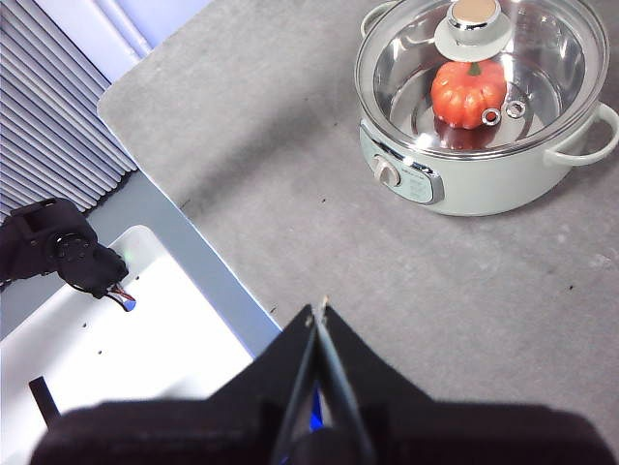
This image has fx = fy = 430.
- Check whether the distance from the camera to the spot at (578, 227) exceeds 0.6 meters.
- no
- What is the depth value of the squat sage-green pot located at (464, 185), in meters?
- 0.436 meters
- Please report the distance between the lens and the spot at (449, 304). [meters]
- 0.479 meters
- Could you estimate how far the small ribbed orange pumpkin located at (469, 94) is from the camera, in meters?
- 0.462 meters
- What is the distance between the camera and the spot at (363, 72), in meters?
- 0.493 meters
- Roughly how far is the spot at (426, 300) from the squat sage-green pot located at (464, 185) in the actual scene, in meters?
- 0.136 meters
